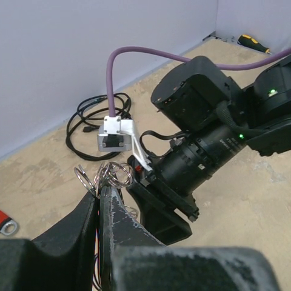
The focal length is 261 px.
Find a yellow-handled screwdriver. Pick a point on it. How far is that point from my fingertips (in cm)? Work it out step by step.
Where the fingertips would meet: pixel (103, 190), depth ≈ 14.8 cm
Yellow-handled screwdriver: pixel (254, 42), depth ≈ 79.8 cm
Ahead = object depth - fingertip depth = 79.8 - 14.8 = 65.0 cm
Right of the fingertips ≈ 43.1 cm
Down from the fingertips ≈ -34.9 cm
Distance = √(ahead² + right² + down²) = √(65.0² + 43.1² + (-34.9)²) = 85.4 cm
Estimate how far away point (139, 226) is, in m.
0.094
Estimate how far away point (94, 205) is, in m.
0.122
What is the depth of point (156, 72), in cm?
79.1
